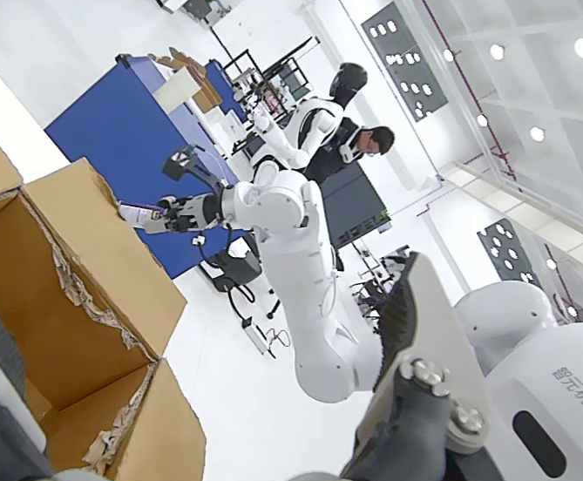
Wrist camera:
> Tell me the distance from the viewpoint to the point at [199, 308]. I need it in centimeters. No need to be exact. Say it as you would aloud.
two hundred seventy-nine centimetres
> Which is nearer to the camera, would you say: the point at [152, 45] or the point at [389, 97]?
the point at [152, 45]
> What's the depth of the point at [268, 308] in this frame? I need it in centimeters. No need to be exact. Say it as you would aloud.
three hundred seventy centimetres
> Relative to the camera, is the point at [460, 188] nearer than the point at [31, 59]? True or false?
false
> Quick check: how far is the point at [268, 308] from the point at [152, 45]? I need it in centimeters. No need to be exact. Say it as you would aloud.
three hundred eighteen centimetres
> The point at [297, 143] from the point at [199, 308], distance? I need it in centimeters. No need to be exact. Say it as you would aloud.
one hundred twenty-five centimetres
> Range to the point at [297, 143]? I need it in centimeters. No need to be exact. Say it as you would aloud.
two hundred fifty-five centimetres
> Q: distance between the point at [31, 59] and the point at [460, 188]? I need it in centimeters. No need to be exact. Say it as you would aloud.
six hundred thirteen centimetres
